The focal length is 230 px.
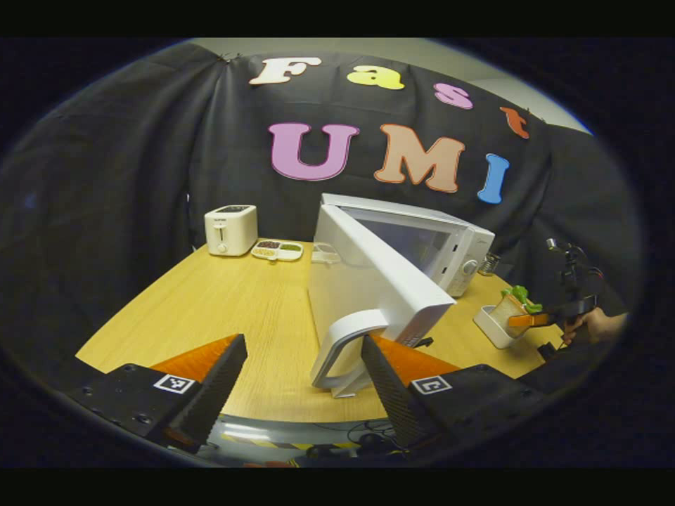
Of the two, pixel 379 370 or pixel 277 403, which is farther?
pixel 277 403

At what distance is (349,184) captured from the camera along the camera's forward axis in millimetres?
756

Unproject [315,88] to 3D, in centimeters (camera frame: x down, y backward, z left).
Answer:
(-66.1, -58.4, 4.7)

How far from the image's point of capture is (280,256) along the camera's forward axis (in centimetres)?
66.9

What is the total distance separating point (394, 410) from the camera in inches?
3.09

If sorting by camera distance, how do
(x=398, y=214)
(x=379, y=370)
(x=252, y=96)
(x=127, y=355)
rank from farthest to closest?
(x=252, y=96) > (x=398, y=214) > (x=127, y=355) > (x=379, y=370)

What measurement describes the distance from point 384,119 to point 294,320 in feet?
2.504

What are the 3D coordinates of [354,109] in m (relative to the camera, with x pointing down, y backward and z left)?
(-0.561, -0.630, -0.082)

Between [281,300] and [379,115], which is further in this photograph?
[379,115]

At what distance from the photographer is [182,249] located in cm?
75.5

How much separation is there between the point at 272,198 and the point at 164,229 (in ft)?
1.414

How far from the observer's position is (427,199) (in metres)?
0.787

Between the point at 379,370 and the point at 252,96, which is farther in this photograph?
the point at 252,96

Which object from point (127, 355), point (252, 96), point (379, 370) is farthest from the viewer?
point (252, 96)

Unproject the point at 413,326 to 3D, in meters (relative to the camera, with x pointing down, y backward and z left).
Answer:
(0.051, -0.129, -0.049)

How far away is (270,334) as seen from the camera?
34.7cm

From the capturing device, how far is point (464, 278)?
51.7 cm

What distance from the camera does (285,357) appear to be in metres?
0.305

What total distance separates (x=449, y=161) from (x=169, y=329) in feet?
3.286

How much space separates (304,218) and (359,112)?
495mm

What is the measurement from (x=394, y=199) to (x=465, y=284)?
0.428 m

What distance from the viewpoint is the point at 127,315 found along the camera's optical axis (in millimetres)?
260

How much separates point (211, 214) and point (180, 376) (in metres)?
0.591
